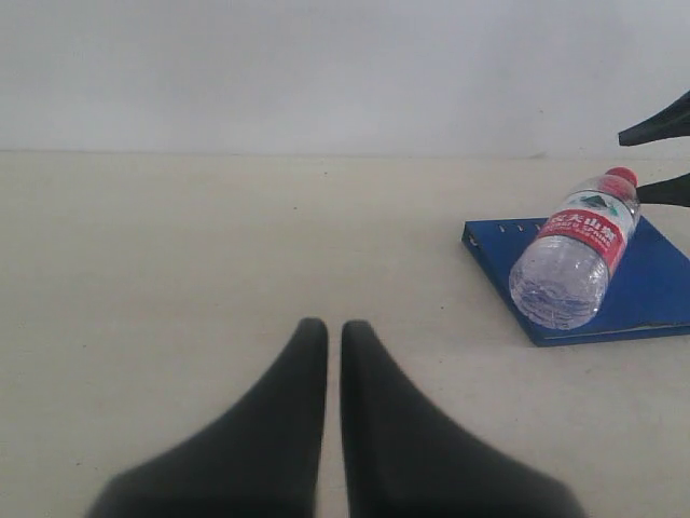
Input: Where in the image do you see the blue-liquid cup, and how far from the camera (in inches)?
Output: This photo doesn't show any blue-liquid cup.
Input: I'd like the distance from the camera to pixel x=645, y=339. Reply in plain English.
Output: Looking through the camera, pixel x=645, y=339 is about 16.5 in away.
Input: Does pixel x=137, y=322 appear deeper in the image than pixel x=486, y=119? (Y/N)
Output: N
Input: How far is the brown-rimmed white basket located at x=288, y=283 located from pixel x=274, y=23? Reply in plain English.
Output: I can't tell, because I don't see any brown-rimmed white basket.
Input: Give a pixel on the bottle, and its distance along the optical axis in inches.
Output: x=571, y=254, 13.2 in
